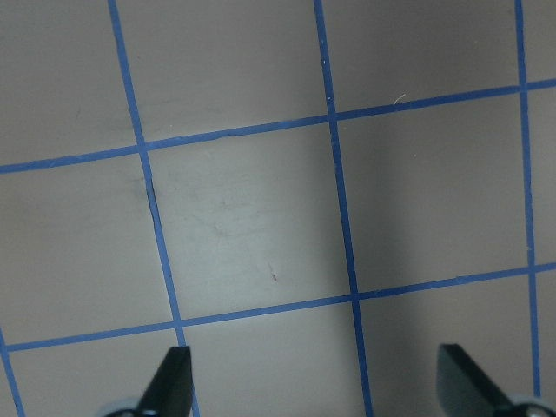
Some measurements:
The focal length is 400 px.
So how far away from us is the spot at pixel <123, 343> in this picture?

54.4 centimetres from the camera.

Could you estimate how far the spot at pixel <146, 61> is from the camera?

Depth: 48.5 centimetres.

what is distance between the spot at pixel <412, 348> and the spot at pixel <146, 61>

Roughly 51.1 centimetres.

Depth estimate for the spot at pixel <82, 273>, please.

Depth: 52.6 centimetres.

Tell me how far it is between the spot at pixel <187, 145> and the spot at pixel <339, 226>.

Best guess: 22.0 centimetres.

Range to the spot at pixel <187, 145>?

Estimated at 50.3 centimetres.

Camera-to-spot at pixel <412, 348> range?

Its depth is about 55.4 centimetres.

